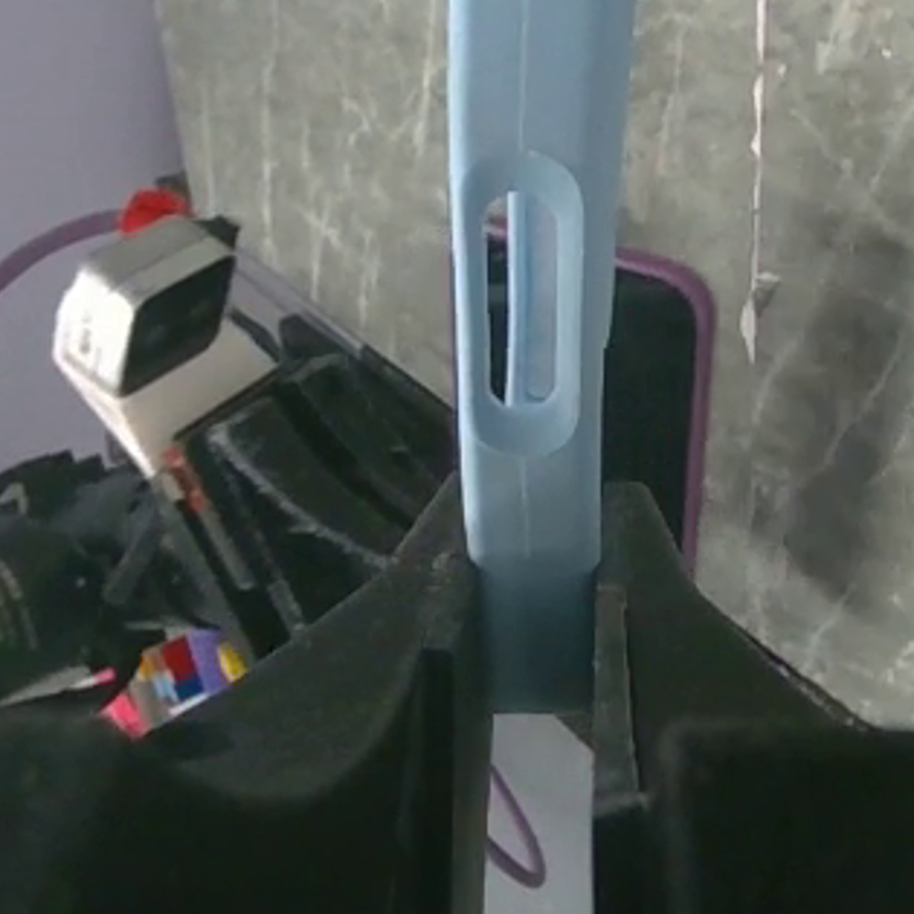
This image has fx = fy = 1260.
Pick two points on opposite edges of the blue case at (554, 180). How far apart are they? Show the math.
Physical size ≈ 1.3 cm
Opposite edges: (451, 179), (620, 182)
Apparent size = √((620 − 451)² + (182 − 179)²) = 169 px
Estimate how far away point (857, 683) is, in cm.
38.4
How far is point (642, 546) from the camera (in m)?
0.117
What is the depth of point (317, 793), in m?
0.056
